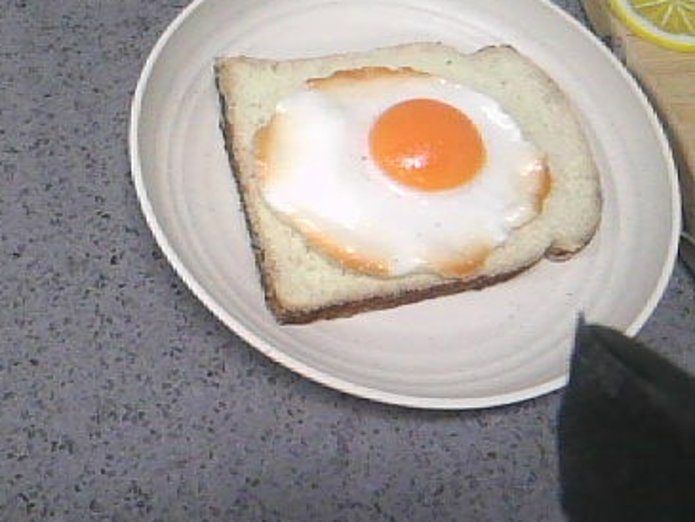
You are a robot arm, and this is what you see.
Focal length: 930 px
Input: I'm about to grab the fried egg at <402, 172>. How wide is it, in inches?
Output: 4.2 in.
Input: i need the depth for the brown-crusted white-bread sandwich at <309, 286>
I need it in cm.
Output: 30.7 cm.
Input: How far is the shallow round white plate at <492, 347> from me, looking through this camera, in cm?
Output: 31.8 cm.
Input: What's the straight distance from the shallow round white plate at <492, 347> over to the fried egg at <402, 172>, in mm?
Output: 67 mm.
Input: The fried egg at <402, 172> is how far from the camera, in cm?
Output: 32.6 cm.
